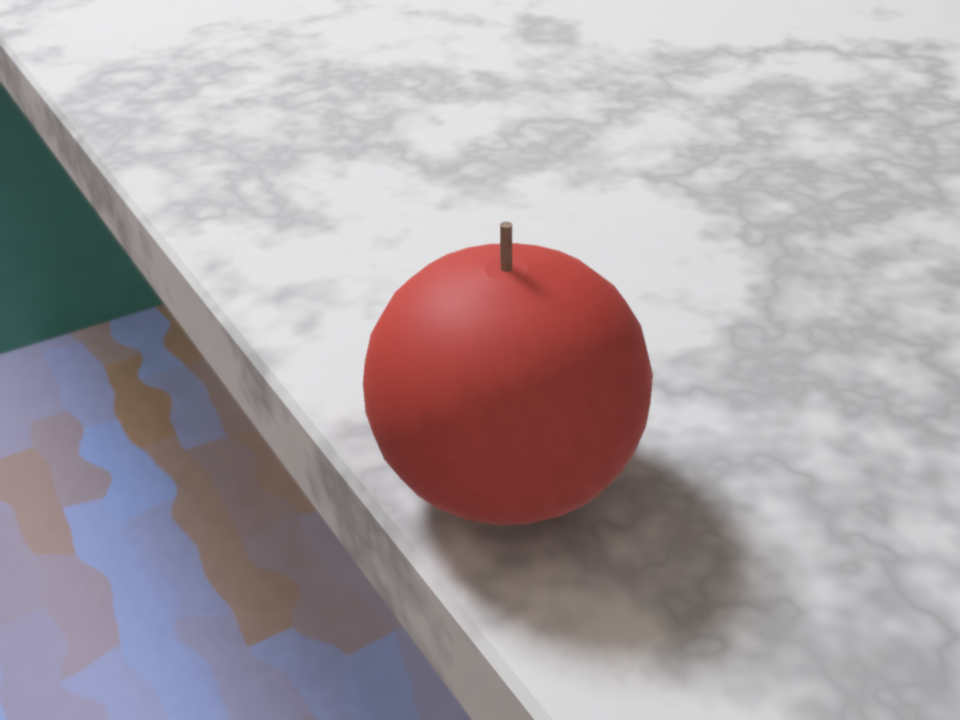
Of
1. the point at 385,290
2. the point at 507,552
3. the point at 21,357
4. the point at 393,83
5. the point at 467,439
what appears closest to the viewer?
the point at 467,439

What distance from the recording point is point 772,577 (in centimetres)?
24.8

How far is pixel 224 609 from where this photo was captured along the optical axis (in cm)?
124.6

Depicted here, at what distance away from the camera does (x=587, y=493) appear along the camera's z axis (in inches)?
9.59

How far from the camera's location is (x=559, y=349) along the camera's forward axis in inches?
9.03

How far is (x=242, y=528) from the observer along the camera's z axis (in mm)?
1345

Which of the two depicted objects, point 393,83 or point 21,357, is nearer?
point 393,83

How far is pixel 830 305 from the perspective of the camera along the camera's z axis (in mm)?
332

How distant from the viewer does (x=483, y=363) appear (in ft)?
0.748

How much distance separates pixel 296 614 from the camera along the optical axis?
1238 millimetres

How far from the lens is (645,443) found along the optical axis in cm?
28.5

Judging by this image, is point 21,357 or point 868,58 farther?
point 21,357

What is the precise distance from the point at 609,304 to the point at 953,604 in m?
0.092

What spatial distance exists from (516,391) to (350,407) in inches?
3.22

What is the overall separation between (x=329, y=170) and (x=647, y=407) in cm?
19.6

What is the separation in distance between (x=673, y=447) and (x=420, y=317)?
8.0 centimetres

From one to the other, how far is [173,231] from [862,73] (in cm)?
27.3

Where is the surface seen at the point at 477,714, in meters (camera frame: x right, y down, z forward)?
(-0.001, 0.074, 0.250)

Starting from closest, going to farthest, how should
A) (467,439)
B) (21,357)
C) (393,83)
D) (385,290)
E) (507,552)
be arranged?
(467,439)
(507,552)
(385,290)
(393,83)
(21,357)

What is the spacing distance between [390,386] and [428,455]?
0.016m

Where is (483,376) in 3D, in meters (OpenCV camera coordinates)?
(0.001, 0.003, 0.227)

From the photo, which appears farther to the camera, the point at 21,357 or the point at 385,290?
the point at 21,357

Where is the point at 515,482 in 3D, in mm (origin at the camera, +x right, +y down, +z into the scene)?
(7, 24, 234)
